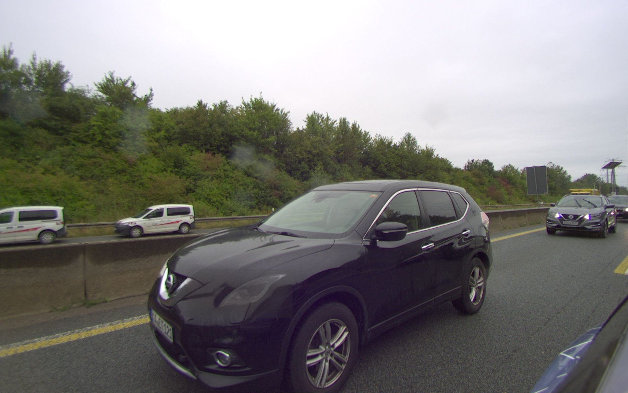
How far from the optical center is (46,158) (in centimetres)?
2493

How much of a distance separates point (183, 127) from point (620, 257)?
33.0 metres

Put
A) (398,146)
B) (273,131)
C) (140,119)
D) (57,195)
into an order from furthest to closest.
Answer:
(398,146) > (273,131) > (140,119) > (57,195)

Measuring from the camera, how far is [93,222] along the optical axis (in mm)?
19680

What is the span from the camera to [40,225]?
15.8 meters

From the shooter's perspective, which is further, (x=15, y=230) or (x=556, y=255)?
(x=15, y=230)

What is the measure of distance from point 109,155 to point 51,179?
6.76 m

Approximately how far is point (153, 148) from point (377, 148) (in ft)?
116

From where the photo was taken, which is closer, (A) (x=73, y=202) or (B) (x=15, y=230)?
(B) (x=15, y=230)

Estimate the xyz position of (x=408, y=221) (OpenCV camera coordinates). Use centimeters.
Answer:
(115, 32, 381)

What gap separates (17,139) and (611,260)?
35681 millimetres

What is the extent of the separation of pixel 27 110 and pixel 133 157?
28.9 ft

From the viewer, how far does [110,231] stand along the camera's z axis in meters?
20.1

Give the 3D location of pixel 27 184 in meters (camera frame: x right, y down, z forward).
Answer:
(-18.60, -0.52, 21.39)

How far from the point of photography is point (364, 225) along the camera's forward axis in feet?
13.5

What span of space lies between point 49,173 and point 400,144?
47769mm

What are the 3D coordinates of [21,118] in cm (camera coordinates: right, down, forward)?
(-2359, -583, 2652)

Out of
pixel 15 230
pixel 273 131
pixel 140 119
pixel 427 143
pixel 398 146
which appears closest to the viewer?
pixel 15 230

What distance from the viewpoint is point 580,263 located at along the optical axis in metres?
7.23

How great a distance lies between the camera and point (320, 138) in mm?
45312

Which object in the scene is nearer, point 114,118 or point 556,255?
point 556,255

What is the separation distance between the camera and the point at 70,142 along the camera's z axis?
28518 millimetres

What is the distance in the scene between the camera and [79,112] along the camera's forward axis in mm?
29686
